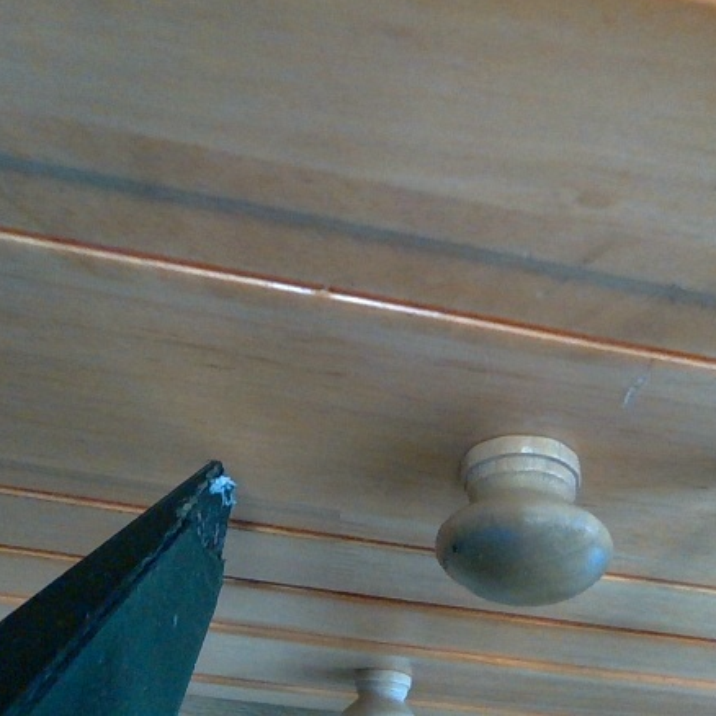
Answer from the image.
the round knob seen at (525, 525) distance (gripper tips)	1.5 centimetres.
